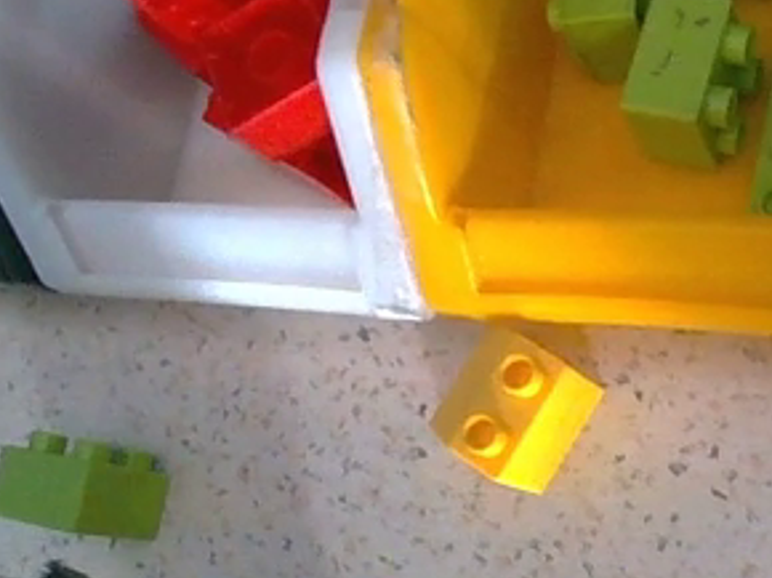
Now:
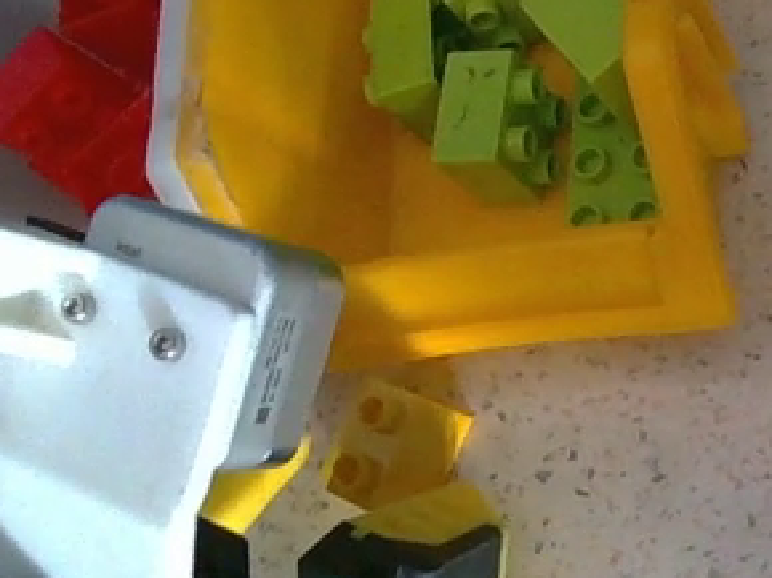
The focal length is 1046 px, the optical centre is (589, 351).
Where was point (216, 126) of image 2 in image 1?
[410, 30]
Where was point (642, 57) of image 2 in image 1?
out of view
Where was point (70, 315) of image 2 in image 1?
moved
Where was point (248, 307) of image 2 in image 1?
moved
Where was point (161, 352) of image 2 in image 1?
moved
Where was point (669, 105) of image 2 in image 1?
out of view
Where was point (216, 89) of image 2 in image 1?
out of view
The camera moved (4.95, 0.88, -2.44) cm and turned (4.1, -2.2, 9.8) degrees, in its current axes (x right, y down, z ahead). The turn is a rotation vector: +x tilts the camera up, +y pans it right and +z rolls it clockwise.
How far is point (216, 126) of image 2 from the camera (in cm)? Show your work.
In image 1: (410, 30)
Lens distortion: small
Without the rotation = (410, 30) rotated by (-4.1, 2.2, -9.8) degrees = (409, 142)
Parallax in x = 409 - 216 = 193 px
Pixels from centre = 409 - 589 = -180 px
Depth = (focal length × move right - pixels from centre × move ahead) / parallax = (1046 × 4.95 - (-180) × (-2.44)) / 193 = (5177.7 - 439.2) / 193 = 4738.5 / 193 = 24.6 cm
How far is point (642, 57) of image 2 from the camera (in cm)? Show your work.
In image 1: out of view, so can't triangulate
Estimated depth ≈ 20.3 cm
